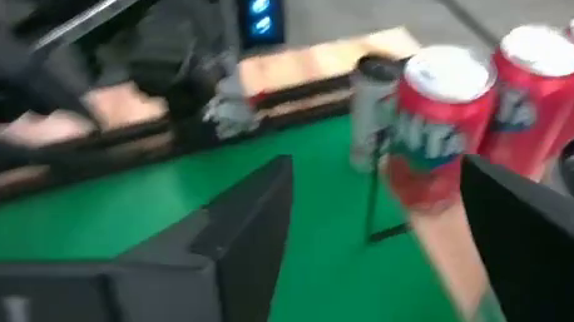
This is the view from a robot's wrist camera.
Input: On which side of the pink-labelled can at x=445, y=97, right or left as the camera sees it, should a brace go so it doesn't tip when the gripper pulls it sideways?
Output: left
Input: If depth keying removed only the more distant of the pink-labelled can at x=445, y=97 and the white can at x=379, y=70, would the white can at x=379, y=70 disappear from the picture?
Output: yes
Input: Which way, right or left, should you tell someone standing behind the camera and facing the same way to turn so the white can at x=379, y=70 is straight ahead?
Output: right
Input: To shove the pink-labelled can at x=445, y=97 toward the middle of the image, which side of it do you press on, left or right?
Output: right
